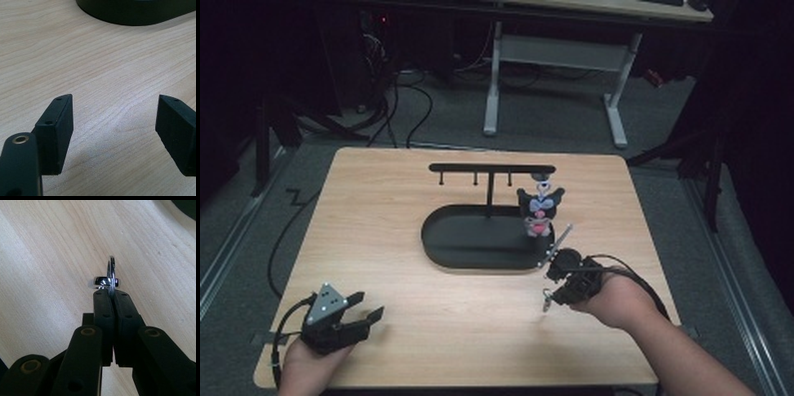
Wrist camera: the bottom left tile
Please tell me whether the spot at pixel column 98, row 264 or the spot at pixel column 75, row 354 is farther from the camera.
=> spot at pixel column 98, row 264
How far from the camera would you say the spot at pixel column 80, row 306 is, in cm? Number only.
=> 17.8
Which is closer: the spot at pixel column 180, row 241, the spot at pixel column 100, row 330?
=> spot at pixel column 100, row 330
